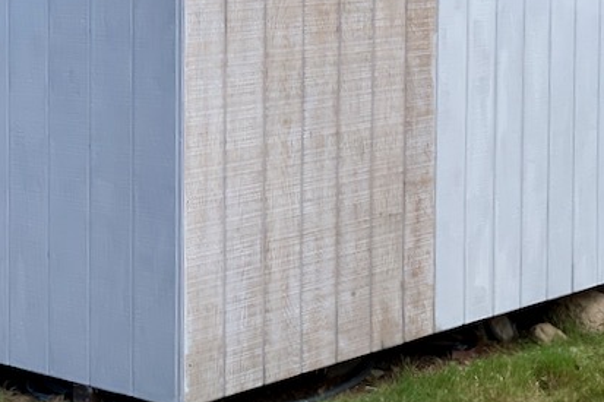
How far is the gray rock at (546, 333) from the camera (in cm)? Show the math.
Edges: (531, 334), (565, 334)
Physical span: about 14.9 cm
Apparent span = 565 - 531 = 34 px
Focal length: about 1550 px
Distance = focal length * physical span / apparent span = 1550 * 14.9 / 34 = 679.3 cm
